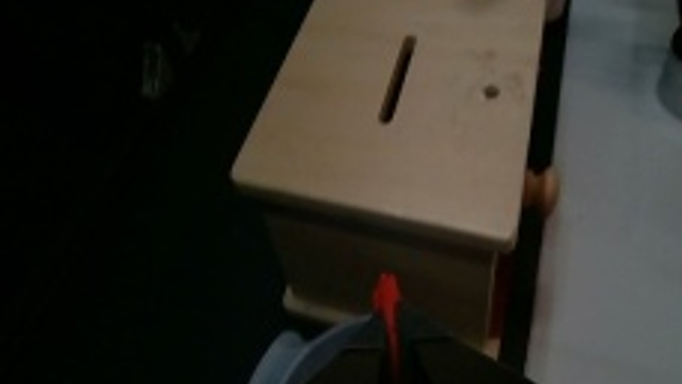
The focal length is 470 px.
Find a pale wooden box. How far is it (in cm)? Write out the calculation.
Position in the image: (403, 123)
Endpoints: (252, 129), (523, 174)
Apparent size = √((523 − 252)² + (174 − 129)²) = 275 px
Actual size ≈ 15.5 cm
Distance from the camera = focal length × actual size ÷ apparent size = 470 × 15.5 ÷ 275 = 26.5 cm
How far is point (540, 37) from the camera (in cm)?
28.3
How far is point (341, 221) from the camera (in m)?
0.260
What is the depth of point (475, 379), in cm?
9.3
